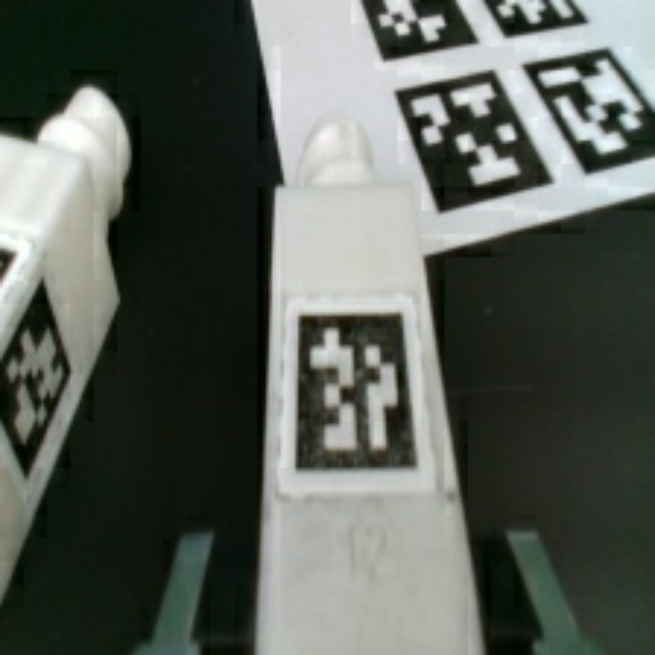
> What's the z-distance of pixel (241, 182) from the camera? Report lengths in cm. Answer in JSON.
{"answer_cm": 16.9}
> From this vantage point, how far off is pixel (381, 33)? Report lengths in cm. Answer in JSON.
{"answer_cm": 21.7}
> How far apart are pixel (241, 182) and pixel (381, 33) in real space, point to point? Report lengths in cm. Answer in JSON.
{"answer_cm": 8.8}
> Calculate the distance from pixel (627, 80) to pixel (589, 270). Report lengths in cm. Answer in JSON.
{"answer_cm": 8.6}
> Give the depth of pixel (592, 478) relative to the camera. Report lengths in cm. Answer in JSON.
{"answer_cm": 12.5}
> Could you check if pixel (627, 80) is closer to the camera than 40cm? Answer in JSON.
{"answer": true}
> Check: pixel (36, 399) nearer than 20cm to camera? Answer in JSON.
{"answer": true}
